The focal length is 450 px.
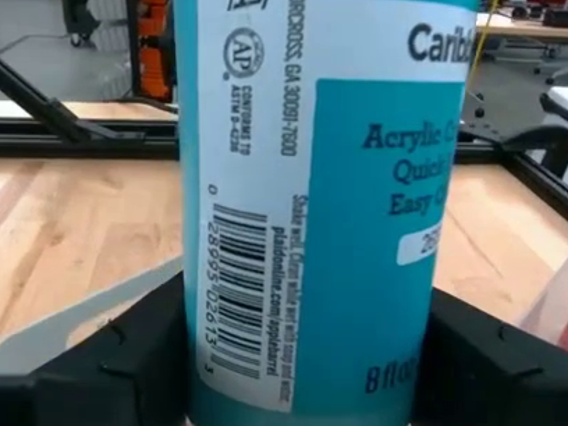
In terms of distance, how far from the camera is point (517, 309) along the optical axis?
0.345 metres

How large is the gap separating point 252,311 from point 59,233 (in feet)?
1.177

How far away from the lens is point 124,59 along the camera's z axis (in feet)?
8.193

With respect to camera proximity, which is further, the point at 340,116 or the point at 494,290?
the point at 494,290

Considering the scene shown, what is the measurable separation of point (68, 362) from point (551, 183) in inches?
21.01

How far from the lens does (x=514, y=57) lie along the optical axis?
437.5 centimetres

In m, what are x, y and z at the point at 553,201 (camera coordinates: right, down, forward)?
(0.274, -0.012, 0.483)

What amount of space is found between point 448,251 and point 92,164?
1.214 ft

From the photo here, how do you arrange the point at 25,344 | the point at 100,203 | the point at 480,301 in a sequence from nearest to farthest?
the point at 25,344 < the point at 480,301 < the point at 100,203

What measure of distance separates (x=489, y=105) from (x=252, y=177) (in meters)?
3.729

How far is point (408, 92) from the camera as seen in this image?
0.202ft

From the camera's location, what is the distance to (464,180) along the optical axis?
1.712 feet

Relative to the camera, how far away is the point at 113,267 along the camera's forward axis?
1.124 ft

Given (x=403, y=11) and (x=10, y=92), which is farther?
(x=10, y=92)

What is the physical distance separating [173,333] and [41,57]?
4.138 metres

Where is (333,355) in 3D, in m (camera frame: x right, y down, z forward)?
(0.007, 0.022, 0.069)

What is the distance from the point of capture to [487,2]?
222.4cm

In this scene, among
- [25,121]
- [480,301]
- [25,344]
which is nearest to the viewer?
[25,344]

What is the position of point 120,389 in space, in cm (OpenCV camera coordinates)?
(-2.0, 2.2, 5.3)

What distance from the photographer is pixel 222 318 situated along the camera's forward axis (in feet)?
0.234

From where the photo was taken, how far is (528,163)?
1.752 ft

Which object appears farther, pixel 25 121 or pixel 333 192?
pixel 25 121

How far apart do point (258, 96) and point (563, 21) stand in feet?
8.048
